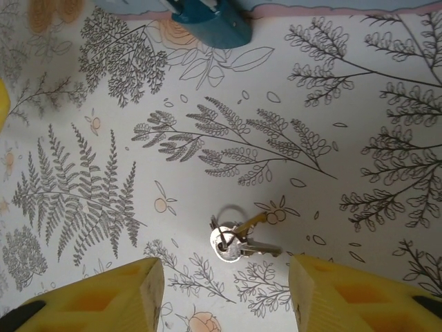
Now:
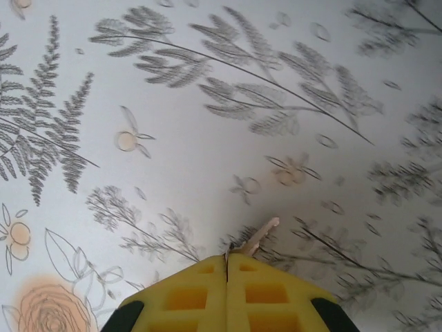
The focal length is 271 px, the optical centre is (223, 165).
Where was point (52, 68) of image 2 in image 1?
[114, 162]
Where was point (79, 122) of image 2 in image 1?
[132, 196]
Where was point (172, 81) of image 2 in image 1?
[180, 157]
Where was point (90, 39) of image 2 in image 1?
[131, 139]
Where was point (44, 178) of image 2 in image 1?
[118, 238]
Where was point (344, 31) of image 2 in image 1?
[289, 91]
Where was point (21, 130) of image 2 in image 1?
[103, 207]
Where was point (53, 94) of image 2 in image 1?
[116, 179]
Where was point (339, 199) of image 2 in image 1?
[318, 231]
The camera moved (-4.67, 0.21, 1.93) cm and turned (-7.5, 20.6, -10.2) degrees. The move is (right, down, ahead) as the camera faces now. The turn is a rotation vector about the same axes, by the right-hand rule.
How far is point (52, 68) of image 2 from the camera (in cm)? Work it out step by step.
Same point in image 1: (114, 162)
Lens distortion: small
With the camera's turn undone = (114, 162) rotated by (7.5, -20.6, 10.2) degrees = (-22, 85)
Parallax in x = -22 - 52 = -74 px
Pixels from centre = -22 - 223 = -245 px
Depth = (focal length × move right - pixels from centre × move ahead) / parallax = (271 × (-4.67) - (-245) × 1.93) / (-74) = (-1265.57 - (-472.85)) / (-74) = -792.72 / (-74) = 10.7 cm
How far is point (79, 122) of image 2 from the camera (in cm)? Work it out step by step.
Same point in image 1: (132, 196)
Lens distortion: small
With the camera's turn undone = (132, 196) rotated by (7.5, -20.6, 10.2) degrees = (1, 133)
Parallax in x = 1 - 79 = -78 px
Pixels from centre = 1 - 223 = -222 px
Depth = (focal length × move right - pixels from centre × move ahead) / parallax = (271 × (-4.67) - (-222) × 1.93) / (-78) = (-1265.57 - (-428.46)) / (-78) = -837.11 / (-78) = 10.7 cm
